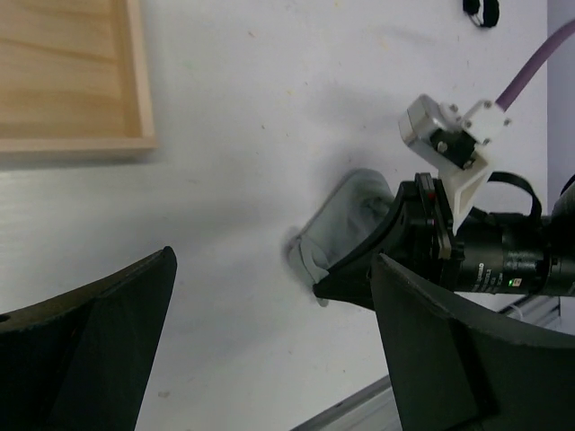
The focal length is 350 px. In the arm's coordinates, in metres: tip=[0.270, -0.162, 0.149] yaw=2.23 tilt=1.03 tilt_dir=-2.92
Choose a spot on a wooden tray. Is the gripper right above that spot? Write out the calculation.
Wooden tray: at (75, 87)
Going straight down, the gripper lands at: (173, 242)
Error right in the image ≈ -0.066 m
Error up in the image ≈ 0.099 m
Image right, in the arm's axes = (cos(yaw), sin(yaw)) = (cos(2.23), sin(2.23)) = (-0.612, 0.790)
Image up, in the arm's axes = (-sin(yaw), cos(yaw)) = (-0.790, -0.612)
Move = error right * image right + error up * image up = -0.066 * (-0.612, 0.790) + 0.099 * (-0.790, -0.612) = (-0.038, -0.113) m
New position = tip + move = (0.270, -0.162) + (-0.038, -0.113) = (0.232, -0.275) m
Distance to move = sqrt((-0.038)^2 + (-0.113)^2) = 0.119 m
Lined up (within 0.02 m)? 0.119 >= 0.02, so no
